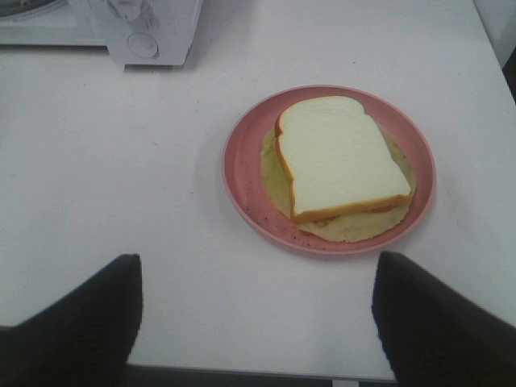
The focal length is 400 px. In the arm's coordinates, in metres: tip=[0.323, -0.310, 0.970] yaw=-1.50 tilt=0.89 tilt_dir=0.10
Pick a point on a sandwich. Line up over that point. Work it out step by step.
Sandwich: pixel (340, 157)
Spot straight below the gripper: (261, 365)
Error right in the picture: about 0.076 m
Error up in the picture: about 0.171 m
Picture right, in the arm's axes = (cos(yaw), sin(yaw)) = (cos(-1.50), sin(-1.50)) = (0.071, -0.997)
Picture up, in the arm's axes = (-sin(yaw), cos(yaw)) = (0.997, 0.071)
Move = error right * picture right + error up * picture up = 0.076 * (0.071, -0.997) + 0.171 * (0.997, 0.071) = (0.176, -0.064) m
Target = tip + move = (0.323, -0.310) + (0.176, -0.064) = (0.499, -0.374) m
Distance to move = sqrt(0.176^2 + (-0.064)^2) = 0.187 m
Lined up before moving (within 0.02 m)? 0.187 >= 0.02, so no
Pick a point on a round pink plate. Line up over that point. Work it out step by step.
Round pink plate: pixel (242, 173)
Spot straight below the gripper: (261, 365)
Error right in the picture: about -0.018 m
Error up in the picture: about 0.185 m
Picture right, in the arm's axes = (cos(yaw), sin(yaw)) = (cos(-1.50), sin(-1.50)) = (0.071, -0.997)
Picture up, in the arm's axes = (-sin(yaw), cos(yaw)) = (0.997, 0.071)
Move = error right * picture right + error up * picture up = -0.018 * (0.071, -0.997) + 0.185 * (0.997, 0.071) = (0.183, 0.031) m
Target = tip + move = (0.323, -0.310) + (0.183, 0.031) = (0.506, -0.279) m
Distance to move = sqrt(0.183^2 + 0.031^2) = 0.186 m
Lined up before moving (within 0.02 m)? 0.186 >= 0.02, so no
